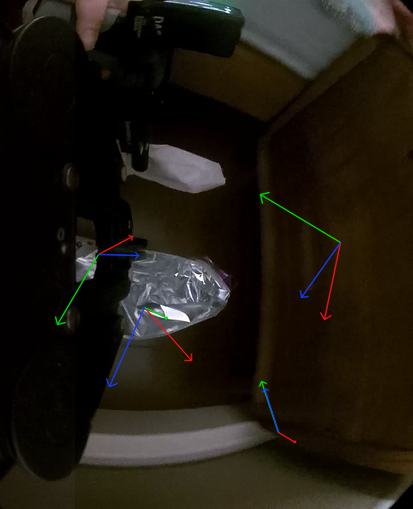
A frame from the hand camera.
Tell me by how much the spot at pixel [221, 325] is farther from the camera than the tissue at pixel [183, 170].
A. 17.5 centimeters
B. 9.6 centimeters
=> A
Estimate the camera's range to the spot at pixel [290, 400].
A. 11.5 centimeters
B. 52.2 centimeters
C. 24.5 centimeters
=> C
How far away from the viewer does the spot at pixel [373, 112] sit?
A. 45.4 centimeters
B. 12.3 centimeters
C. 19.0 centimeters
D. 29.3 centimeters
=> C
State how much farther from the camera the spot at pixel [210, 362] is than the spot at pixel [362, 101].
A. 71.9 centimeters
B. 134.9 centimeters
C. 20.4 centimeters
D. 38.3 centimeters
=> C
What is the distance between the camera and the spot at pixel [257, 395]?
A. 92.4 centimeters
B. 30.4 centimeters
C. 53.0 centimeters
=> B
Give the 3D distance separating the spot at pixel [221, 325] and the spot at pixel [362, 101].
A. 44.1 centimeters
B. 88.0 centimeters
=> A
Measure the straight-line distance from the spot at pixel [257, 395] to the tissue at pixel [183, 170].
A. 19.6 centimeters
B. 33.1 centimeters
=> B
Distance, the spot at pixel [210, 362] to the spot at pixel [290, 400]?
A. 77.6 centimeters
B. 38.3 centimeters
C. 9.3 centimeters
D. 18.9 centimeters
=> D
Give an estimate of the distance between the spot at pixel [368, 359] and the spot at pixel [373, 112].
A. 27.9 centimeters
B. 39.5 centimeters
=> A
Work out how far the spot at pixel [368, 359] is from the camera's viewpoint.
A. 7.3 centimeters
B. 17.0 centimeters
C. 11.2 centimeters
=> B
